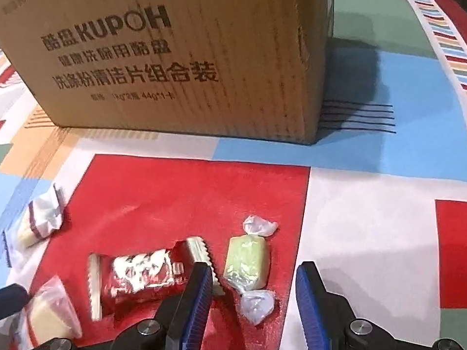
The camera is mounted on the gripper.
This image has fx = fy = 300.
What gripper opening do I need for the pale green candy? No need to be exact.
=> 2 centimetres
